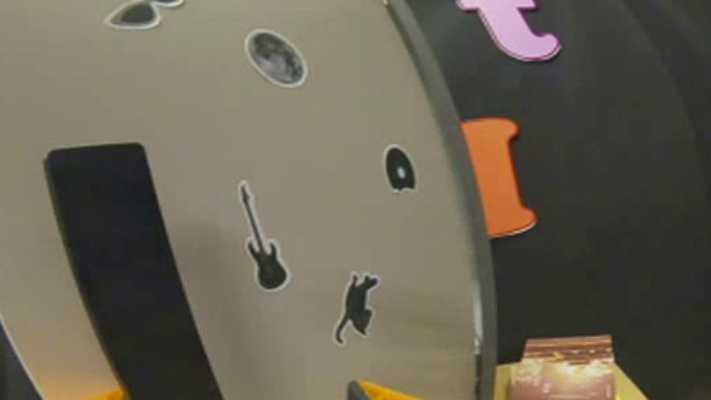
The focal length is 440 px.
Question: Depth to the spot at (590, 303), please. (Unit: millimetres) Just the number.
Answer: 936

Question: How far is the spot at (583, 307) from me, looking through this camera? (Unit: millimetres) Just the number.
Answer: 939

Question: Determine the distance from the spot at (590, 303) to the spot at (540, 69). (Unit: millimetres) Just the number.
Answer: 640

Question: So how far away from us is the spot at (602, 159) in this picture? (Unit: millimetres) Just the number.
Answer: 921

